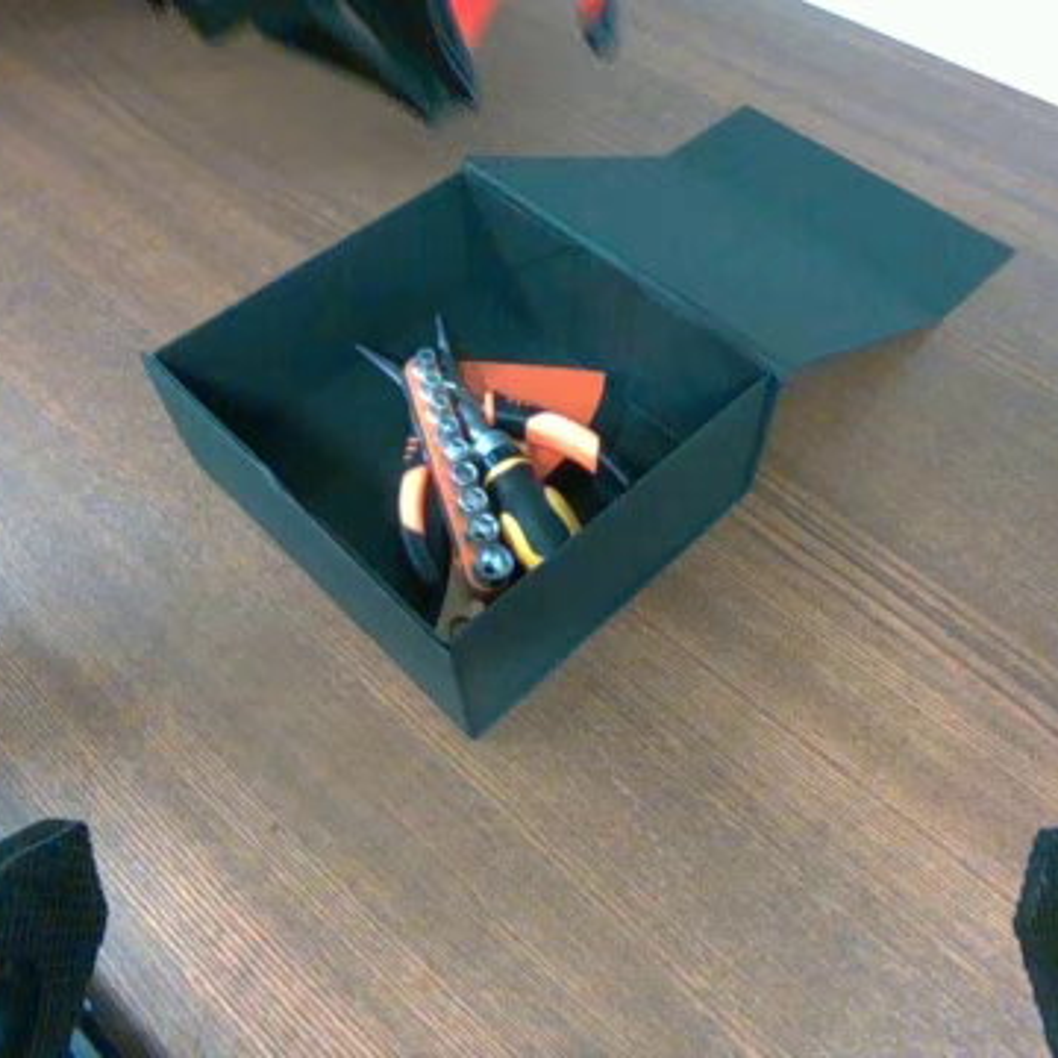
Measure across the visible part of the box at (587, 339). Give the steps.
Physical span: about 21.2 cm
Edge pixels: (444, 180), (734, 501)
Span in pixels = sqrt((734 - 444)^2 + (501 - 180)^2) = 433 px
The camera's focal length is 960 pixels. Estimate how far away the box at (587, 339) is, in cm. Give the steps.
Distance from the camera = focal length * physical span / span in pixels = 960 * 21.2 / 433 = 47.0 cm
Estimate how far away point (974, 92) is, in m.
0.645
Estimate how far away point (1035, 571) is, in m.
0.435
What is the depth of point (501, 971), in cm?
34.4
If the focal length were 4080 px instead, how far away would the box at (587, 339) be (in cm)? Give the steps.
Distance from the camera = focal length * physical span / span in pixels = 4080 * 21.2 / 433 = 199.8 cm
